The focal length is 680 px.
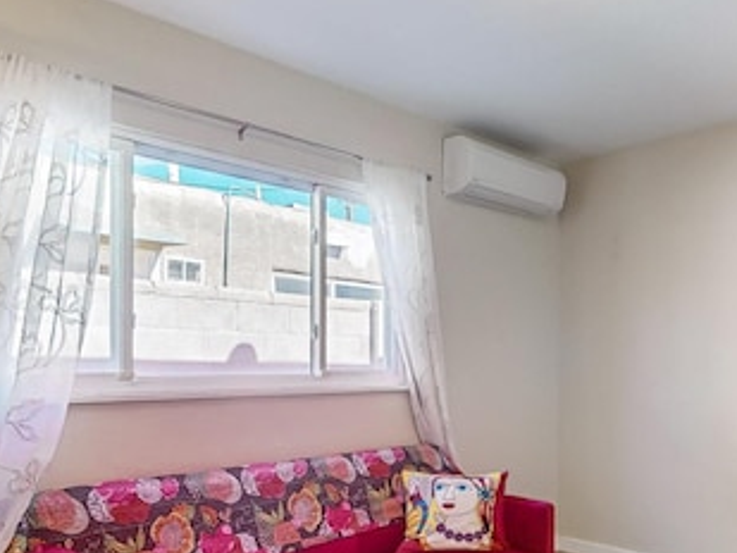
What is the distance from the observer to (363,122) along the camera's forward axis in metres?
3.53

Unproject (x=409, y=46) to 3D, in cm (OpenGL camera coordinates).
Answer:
(20, 94, -300)

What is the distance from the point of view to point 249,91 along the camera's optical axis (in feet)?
10.5

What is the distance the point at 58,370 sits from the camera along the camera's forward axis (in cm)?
246

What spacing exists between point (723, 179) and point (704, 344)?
917mm

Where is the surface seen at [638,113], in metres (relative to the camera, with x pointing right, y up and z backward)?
(1.43, 0.86, -3.49)

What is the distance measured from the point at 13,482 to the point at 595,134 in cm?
319

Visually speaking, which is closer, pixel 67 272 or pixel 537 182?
pixel 67 272

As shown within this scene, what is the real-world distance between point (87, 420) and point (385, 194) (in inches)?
63.6

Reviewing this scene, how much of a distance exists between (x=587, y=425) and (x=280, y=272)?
2154 mm

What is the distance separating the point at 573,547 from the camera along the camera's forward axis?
4018 millimetres

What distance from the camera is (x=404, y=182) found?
350cm

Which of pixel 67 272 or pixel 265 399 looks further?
pixel 265 399

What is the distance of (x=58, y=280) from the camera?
2.52 metres

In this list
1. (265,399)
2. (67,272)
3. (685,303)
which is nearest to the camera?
(67,272)

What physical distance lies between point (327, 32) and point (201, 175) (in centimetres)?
78

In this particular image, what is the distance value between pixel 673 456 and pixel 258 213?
2.57 meters

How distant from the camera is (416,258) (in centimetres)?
346

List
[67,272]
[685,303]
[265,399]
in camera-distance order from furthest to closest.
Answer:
[685,303] > [265,399] > [67,272]

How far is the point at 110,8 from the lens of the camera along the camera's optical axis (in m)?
2.91

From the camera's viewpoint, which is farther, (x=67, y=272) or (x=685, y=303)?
(x=685, y=303)

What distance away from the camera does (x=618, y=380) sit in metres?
3.91

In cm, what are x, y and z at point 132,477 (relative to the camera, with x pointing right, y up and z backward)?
(-84, -76, -269)
